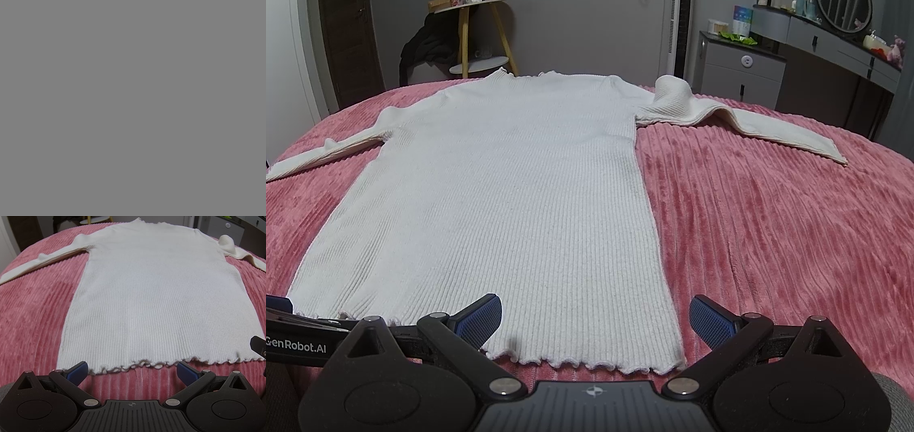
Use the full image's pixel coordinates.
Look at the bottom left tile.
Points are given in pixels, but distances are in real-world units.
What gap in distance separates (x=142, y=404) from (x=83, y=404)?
30 millimetres

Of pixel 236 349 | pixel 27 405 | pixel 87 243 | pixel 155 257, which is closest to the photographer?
pixel 27 405

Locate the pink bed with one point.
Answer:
[29, 317]

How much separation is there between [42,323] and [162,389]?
20.1 cm

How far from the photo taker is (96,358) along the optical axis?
154mm

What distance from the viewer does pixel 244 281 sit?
0.768 ft

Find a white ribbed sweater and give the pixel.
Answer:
(149,295)

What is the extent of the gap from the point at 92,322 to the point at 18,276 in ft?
1.208

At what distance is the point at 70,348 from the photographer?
16.1cm

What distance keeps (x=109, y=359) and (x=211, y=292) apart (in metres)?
0.193

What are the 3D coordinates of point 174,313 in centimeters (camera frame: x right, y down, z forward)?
(5.7, -1.5, 18.5)

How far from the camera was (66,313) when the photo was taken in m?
0.199

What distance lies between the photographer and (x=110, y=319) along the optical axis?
18.5 centimetres

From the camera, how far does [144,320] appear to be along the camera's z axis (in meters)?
0.182

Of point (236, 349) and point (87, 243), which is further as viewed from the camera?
point (87, 243)

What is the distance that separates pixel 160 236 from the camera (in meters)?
0.343

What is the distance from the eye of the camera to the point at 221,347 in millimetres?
153

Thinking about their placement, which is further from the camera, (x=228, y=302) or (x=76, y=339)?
(x=228, y=302)

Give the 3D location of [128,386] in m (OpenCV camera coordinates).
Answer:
(-0.004, 0.066, 0.138)
